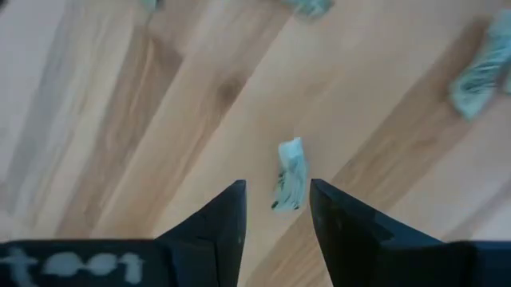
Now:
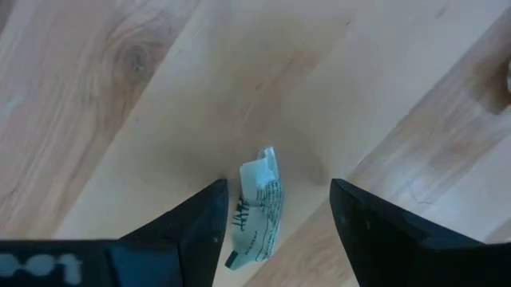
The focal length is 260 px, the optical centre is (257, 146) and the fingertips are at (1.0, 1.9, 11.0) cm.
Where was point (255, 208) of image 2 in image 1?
[290, 173]
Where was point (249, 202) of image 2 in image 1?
[286, 169]
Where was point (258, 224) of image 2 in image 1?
[291, 183]
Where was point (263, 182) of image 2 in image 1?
[293, 156]
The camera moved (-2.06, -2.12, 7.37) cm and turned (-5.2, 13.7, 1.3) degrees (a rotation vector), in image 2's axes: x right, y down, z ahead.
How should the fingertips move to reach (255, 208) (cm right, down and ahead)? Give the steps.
Same point in image 1: (290, 173)
Lens distortion: small
Corrected for the turn = (290, 173) rotated by (5.2, -13.7, -1.3) degrees = (228, 149)
Shift in y = 149 - 208 = -59 px
Pixels from centre = 149 - 146 = 3 px
Depth = (focal length × move down - pixels from centre × move ahead) / shift = (260 × (-2.12) - 3 × 7.37) / (-59) = (-551.2 - 22.11) / (-59) = -573.31 / (-59) = 9.7 cm
Right of the camera = (x - centre x) × depth / focal length = (255 - 257) × 9.7 / 260 = -0.1 cm
Down from the camera = (y - centre y) × depth / focal length = (208 - 146) × 9.7 / 260 = 2.3 cm
Offset = (right, down, depth) - fingertips = (-0.1, 2.3, 9.7) - (1.0, 1.9, 11.0) = (-1.1, 0.4, -1.3) cm
Is that point where the fingertips would close? yes
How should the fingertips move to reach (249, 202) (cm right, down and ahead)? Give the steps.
Same point in image 1: (286, 169)
Lens distortion: small
Corrected for the turn = (286, 169) rotated by (5.2, -13.7, -1.3) degrees = (224, 145)
Shift in y = 145 - 202 = -57 px
Pixels from centre = 145 - 146 = -1 px
Depth = (focal length × move down - pixels from centre × move ahead) / shift = (260 × (-2.12) - (-1) × 7.37) / (-57) = (-551.2 - (-7.37)) / (-57) = -543.83 / (-57) = 9.5 cm
Right of the camera = (x - centre x) × depth / focal length = (249 - 257) × 9.5 / 260 = -0.3 cm
Down from the camera = (y - centre y) × depth / focal length = (202 - 146) × 9.5 / 260 = 2.0 cm
Offset = (right, down, depth) - fingertips = (-0.3, 2.0, 9.5) - (1.0, 1.9, 11.0) = (-1.3, 0.1, -1.5) cm
Is that point where the fingertips would close? yes
